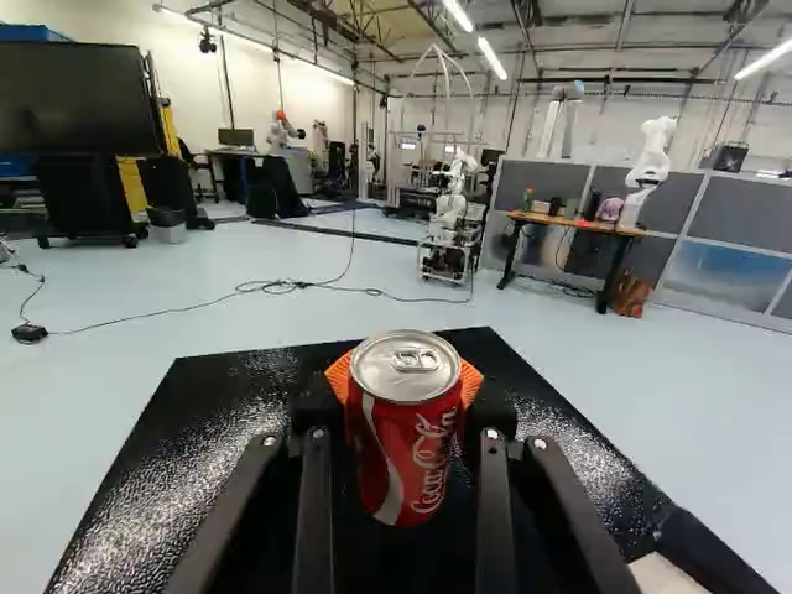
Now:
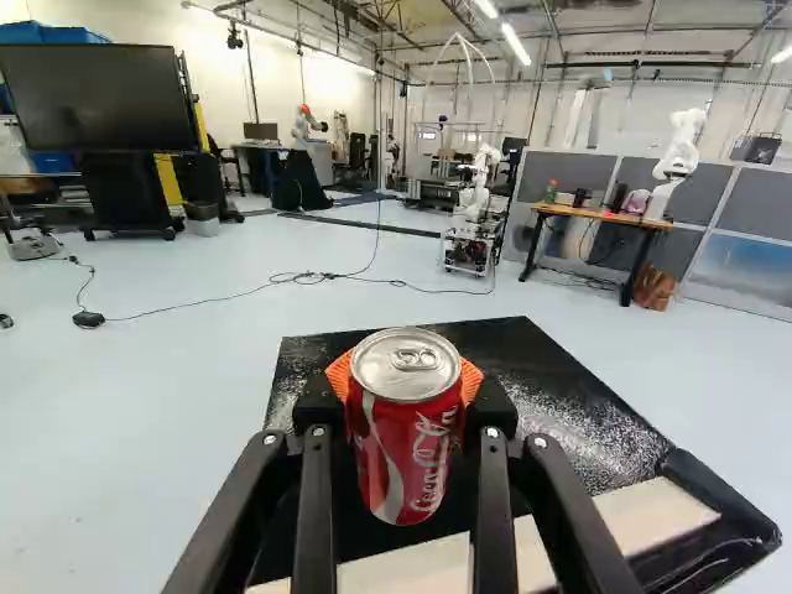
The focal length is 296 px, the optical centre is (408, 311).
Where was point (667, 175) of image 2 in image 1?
[639, 182]
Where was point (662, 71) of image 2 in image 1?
[632, 86]
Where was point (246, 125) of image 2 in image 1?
[221, 131]
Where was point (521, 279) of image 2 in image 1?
[499, 286]
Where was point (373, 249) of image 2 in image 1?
[348, 257]
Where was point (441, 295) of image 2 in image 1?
[417, 303]
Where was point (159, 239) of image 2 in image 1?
[119, 246]
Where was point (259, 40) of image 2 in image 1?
[234, 46]
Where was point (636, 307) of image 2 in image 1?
[612, 314]
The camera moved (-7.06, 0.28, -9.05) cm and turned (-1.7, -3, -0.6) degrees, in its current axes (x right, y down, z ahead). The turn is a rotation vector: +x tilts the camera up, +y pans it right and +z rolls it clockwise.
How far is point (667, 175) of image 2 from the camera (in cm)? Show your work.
Same point in image 1: (639, 182)
Lens distortion: small
With the camera's turn undone = (639, 182) rotated by (1.7, 3, 0.6) degrees = (670, 168)
Disparity in y = 168 − 175 = -7 px, too small to triangulate
Estimated depth ≈ 202.5 cm
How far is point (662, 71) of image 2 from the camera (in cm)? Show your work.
Same point in image 1: (632, 86)
Lens distortion: too large to triangulate
Estimated depth ≈ 577.2 cm
